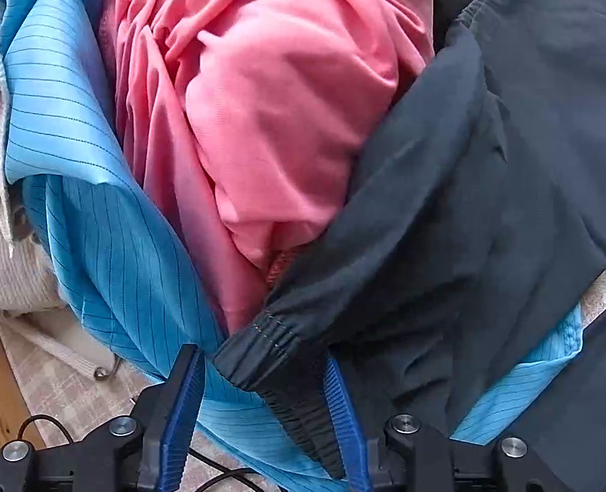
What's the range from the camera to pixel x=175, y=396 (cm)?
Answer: 8.2
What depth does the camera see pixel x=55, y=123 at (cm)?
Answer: 7.7
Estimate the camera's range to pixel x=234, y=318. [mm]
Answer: 103
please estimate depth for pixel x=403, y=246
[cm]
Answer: 9.2
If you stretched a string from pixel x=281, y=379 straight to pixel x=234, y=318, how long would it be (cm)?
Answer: 2.2
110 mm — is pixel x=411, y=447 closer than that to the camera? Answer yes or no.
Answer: Yes
